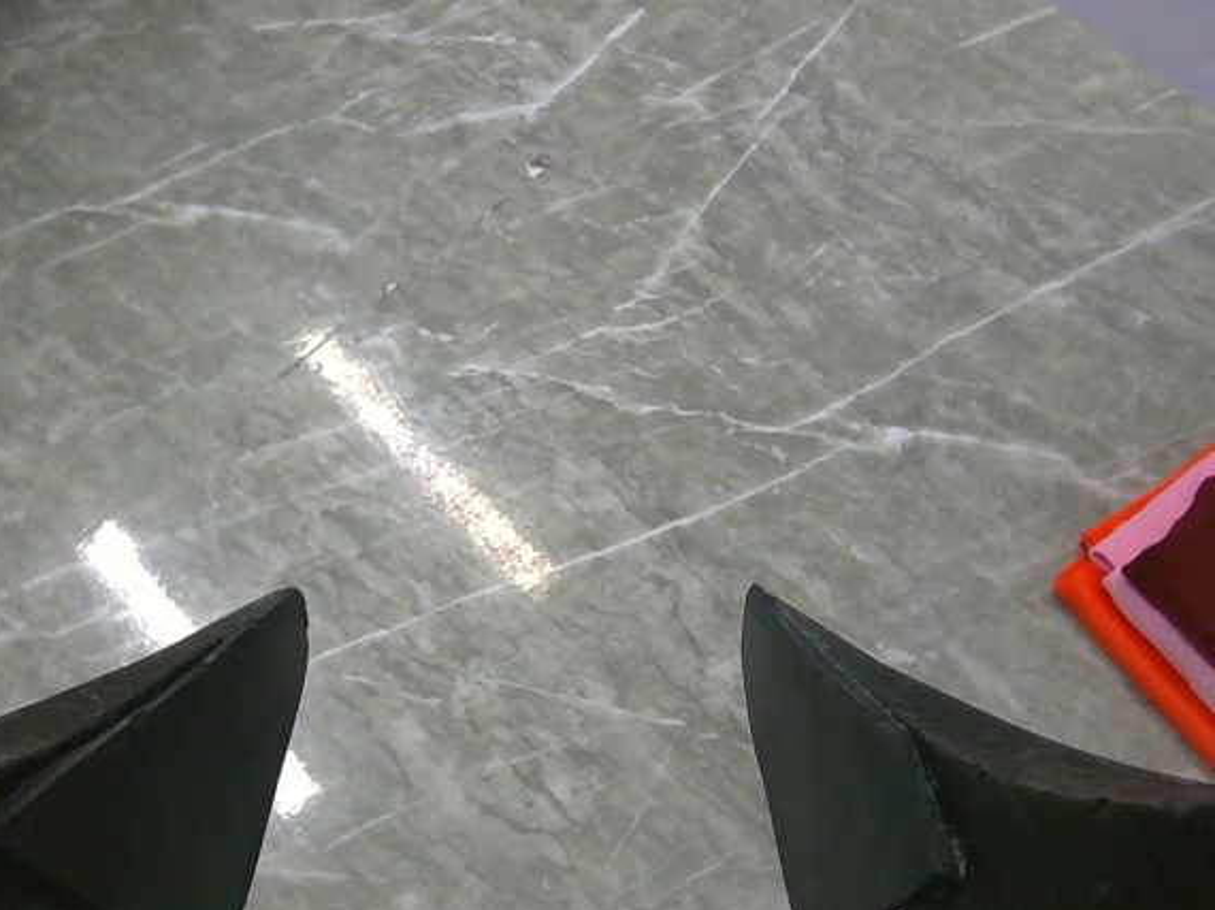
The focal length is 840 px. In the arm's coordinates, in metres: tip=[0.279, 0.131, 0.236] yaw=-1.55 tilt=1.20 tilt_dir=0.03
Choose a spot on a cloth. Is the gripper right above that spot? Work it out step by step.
Cloth: pixel (1079, 587)
Where the gripper would land: (561, 717)
Gap right in the image ~ 0.224 m
Gap up in the image ~ 0.052 m
Image right, in the arm's axes = (cos(yaw), sin(yaw)) = (cos(-1.55), sin(-1.55)) = (0.021, -1.000)
Image up, in the arm's axes = (-sin(yaw), cos(yaw)) = (1.000, 0.021)
Move = gap right * image right + gap up * image up = 0.224 * (0.021, -1.000) + 0.052 * (1.000, 0.021) = (0.057, -0.223) m
New position = tip + move = (0.279, 0.131) + (0.057, -0.223) = (0.336, -0.092) m
Distance to move = sqrt(0.057**2 + (-0.223)**2) = 0.230 m
Lined up (within 0.02 m)? 0.230 >= 0.02, so no
